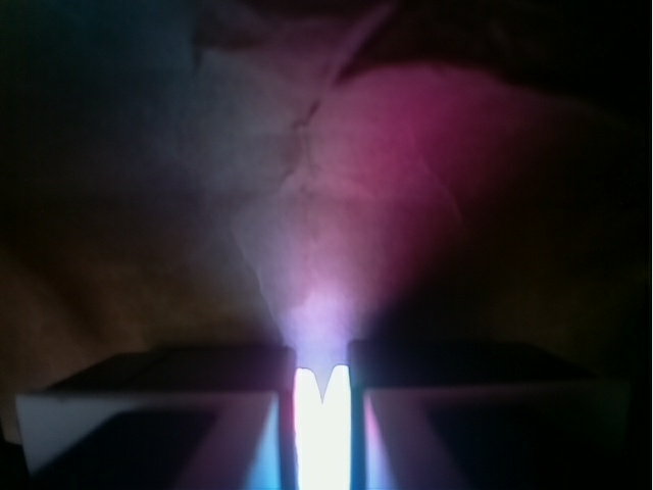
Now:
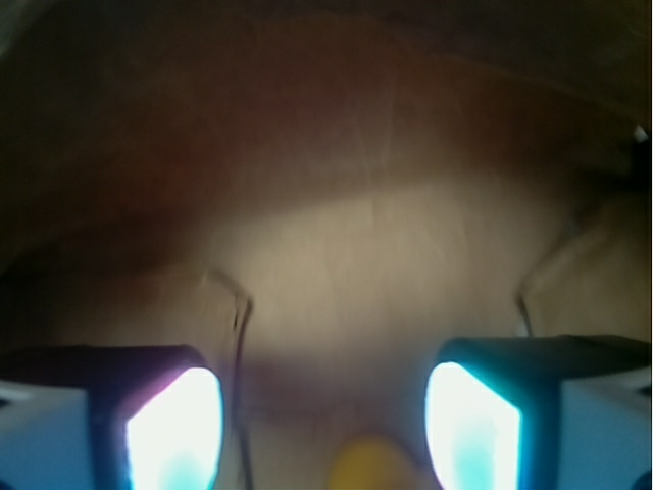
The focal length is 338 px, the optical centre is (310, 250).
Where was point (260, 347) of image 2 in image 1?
out of view
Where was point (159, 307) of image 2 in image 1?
out of view
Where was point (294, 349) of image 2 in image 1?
out of view
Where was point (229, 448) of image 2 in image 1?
out of view
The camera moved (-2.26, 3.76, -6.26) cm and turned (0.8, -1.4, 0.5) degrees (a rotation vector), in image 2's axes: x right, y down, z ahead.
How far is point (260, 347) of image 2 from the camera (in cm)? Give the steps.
Match in image 1: out of view, so can't triangulate
Estimated depth ≈ 11.6 cm
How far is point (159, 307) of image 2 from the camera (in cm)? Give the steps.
Match in image 1: out of view, so can't triangulate
Estimated depth ≈ 11.9 cm
